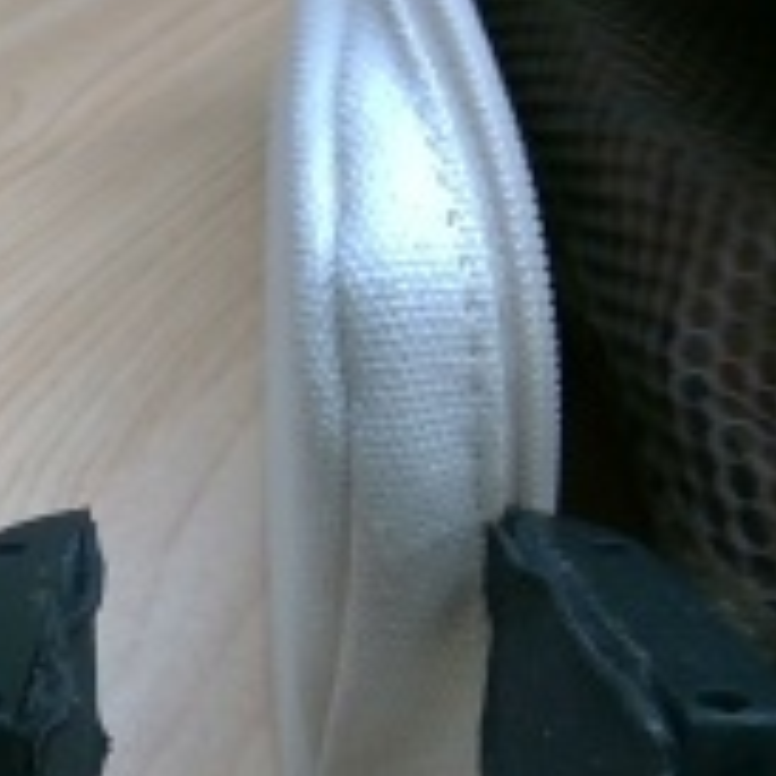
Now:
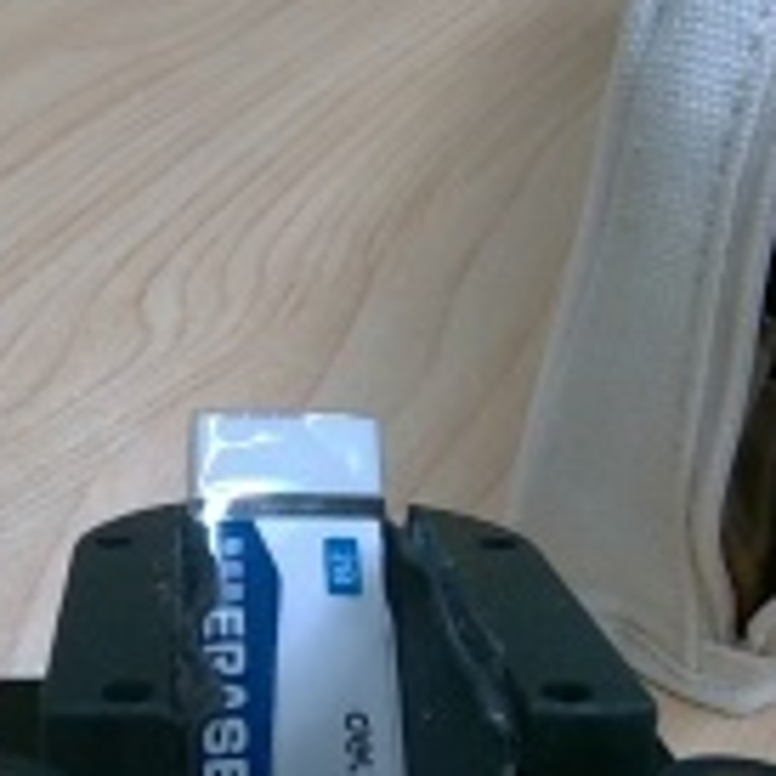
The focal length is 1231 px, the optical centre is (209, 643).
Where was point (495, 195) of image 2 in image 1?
[228, 415]
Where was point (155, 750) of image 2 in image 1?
on the gripper
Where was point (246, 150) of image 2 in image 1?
out of view
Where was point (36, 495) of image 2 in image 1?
out of view
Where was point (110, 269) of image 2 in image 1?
out of view
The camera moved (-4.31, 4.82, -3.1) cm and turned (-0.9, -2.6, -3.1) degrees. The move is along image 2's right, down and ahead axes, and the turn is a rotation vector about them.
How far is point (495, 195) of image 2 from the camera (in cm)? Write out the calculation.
In image 1: (228, 415)
Lens distortion: small
Without the rotation = (228, 415) rotated by (0.9, 2.6, 3.1) degrees = (297, 397)
Shift in y = 397 − 195 = 202 px
Pixels from centre = 397 − 643 = -246 px
Depth = (focal length × move down − pixels from centre × move ahead) / shift = (1231 × 4.82 − (-246) × (-3.1)) / 202 = (5933.42 − 762.6) / 202 = 5170.82 / 202 = 25.6 cm
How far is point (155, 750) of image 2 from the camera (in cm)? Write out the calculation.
In image 1: it moves with the camera, so can't triangulate
Depth by eye ≈ 7.9 cm
